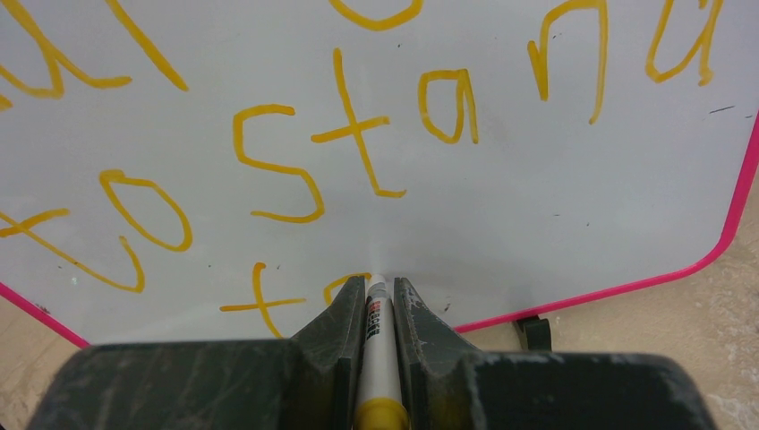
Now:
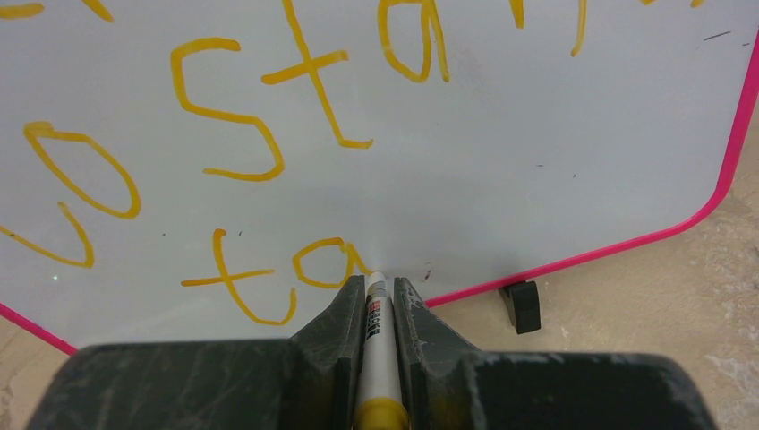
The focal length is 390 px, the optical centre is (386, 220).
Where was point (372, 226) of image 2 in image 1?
[399, 263]
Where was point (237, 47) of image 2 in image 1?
[292, 112]
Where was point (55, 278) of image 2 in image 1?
[107, 300]
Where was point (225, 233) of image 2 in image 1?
[264, 266]
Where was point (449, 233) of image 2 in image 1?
[470, 271]
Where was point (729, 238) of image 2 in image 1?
[733, 282]
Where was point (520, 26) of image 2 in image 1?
[544, 98]
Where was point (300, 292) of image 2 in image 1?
hidden
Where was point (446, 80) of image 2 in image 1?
[475, 142]
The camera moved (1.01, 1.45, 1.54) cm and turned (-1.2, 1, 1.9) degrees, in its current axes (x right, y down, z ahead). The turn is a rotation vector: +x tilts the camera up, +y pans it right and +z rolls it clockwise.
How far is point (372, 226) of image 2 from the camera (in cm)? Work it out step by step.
Match in image 1: (399, 263)
Lens distortion: small
Without the rotation = (399, 263) rotated by (1.2, -1, -1.9) degrees = (393, 254)
Shift in y = 254 - 226 = 28 px
Pixels from centre = 254 - 220 = 34 px
Depth = (focal length · move down - pixels from centre · move ahead) / shift = (390 · 1.45 - 34 · 1.54) / 28 = (565.5 - 52.36) / 28 = 513.14 / 28 = 18.3 cm
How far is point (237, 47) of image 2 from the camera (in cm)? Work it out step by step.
Match in image 1: (292, 112)
Lens distortion: small
Without the rotation = (292, 112) rotated by (1.2, -1, -1.9) degrees = (280, 106)
Shift in y = 106 - 47 = 59 px
Pixels from centre = 106 - 220 = -114 px
Depth = (focal length · move down - pixels from centre · move ahead) / shift = (390 · 1.45 - (-114) · 1.54) / 59 = (565.5 - (-175.56)) / 59 = 741.06 / 59 = 12.6 cm
